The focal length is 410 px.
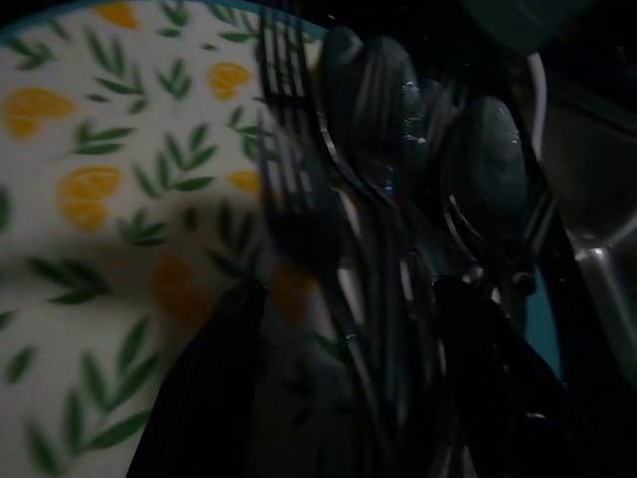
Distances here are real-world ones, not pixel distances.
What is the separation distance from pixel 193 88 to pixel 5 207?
70 mm

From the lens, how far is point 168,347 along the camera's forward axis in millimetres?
105

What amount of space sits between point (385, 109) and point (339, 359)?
0.295 feet

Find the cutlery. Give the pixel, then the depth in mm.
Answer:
(388, 199), 137 mm

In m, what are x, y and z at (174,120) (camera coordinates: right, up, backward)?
(-0.050, 0.038, -0.135)

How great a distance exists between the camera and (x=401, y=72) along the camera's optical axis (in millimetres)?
149

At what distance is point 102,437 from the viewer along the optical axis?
8.9 cm

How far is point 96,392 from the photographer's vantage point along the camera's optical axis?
9.3 centimetres

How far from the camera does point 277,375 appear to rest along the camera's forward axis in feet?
0.35

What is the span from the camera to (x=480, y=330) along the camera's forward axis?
8.5 centimetres

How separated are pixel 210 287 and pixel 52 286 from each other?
0.128 feet

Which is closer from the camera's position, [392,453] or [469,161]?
[392,453]

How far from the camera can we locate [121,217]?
0.11 m

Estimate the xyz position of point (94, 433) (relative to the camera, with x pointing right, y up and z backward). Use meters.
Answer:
(-0.051, -0.044, -0.089)

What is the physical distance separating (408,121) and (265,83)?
0.06 m

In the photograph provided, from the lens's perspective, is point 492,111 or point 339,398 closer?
point 339,398

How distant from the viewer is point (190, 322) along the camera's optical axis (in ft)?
0.36
